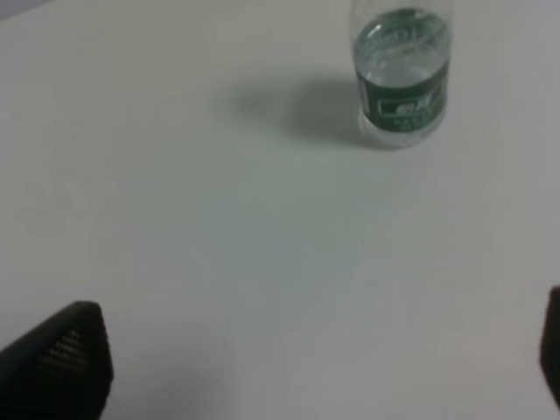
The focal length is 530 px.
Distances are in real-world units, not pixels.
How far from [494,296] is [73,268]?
294 millimetres

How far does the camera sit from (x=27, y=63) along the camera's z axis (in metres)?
0.520

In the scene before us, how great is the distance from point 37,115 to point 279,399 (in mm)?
339

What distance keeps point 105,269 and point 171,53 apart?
0.204 m

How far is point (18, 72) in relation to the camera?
518 millimetres

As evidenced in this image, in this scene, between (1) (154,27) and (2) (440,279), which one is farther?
(1) (154,27)

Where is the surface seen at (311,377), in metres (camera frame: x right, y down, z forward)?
(0.019, 0.101, 0.317)

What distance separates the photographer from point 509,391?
0.285 metres

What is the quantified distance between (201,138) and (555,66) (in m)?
0.262

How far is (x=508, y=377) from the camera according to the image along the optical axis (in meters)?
0.288

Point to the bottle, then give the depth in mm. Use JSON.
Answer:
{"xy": [402, 80], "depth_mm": 304}

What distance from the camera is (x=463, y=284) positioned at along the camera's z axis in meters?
0.318

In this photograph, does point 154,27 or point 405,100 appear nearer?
point 405,100

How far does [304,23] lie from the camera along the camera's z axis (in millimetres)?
456

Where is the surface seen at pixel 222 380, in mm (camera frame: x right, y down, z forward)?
(-35, 107, 332)

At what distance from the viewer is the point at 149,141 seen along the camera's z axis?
43.9 centimetres

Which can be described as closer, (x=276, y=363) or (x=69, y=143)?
(x=276, y=363)

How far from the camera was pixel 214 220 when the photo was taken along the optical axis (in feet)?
1.274
